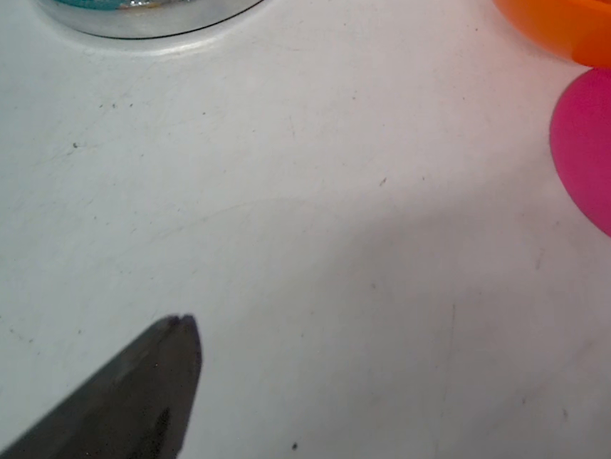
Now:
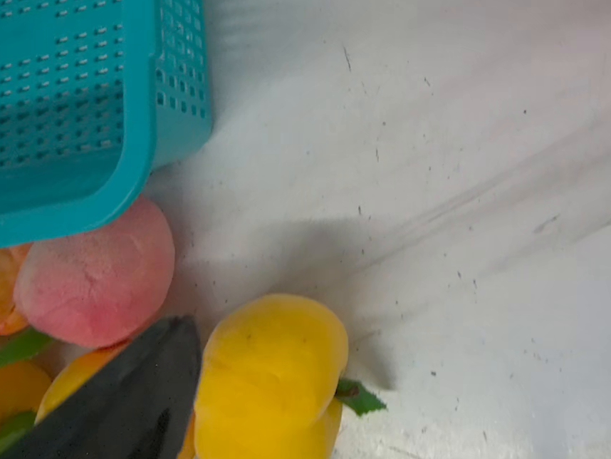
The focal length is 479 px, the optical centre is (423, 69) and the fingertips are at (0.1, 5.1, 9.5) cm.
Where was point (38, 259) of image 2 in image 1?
out of view
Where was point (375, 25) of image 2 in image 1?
[40, 257]
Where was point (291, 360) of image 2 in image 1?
out of view
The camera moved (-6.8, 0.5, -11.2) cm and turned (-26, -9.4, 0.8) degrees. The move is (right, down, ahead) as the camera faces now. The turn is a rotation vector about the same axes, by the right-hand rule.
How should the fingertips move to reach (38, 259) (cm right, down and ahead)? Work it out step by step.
In image 1: out of view, so can't triangulate
Depth ≈ 23.4 cm
Right of the camera ≈ -18.8 cm
Down from the camera ≈ 8.6 cm
From the fingertips = (right, down, depth) - fingertips = (-18.8, 8.6, 23.4) - (0.1, 5.1, 9.5) = (-18.9, 3.5, 13.9) cm
Is that point where the fingertips would close? no
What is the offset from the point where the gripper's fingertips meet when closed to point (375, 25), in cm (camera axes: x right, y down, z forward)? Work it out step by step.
In image 1: (40, 257)
Lens distortion: small
Corrected for the turn = (40, 257) rotated by (26, 9.4, -0.8) degrees = (175, 27)
Disparity in x = 175 - 375 = -200 px
Pixels from centre = 175 - 423 = -248 px
Depth = (focal length × move right - pixels from centre × move ahead) / disparity = (479 × (-6.8) - (-248) × (-11.2)) / (-200) = (-3257.2 - 2777.6) / (-200) = -6034.8 / (-200) = 30.2 cm
Right of the camera ≈ -3.0 cm
Down from the camera ≈ -2.6 cm
From the fingertips = (right, down, depth) - fingertips = (-3.0, -2.6, 30.2) - (0.1, 5.1, 9.5) = (-3.1, -7.7, 20.7) cm
Is that point where the fingertips would close? no
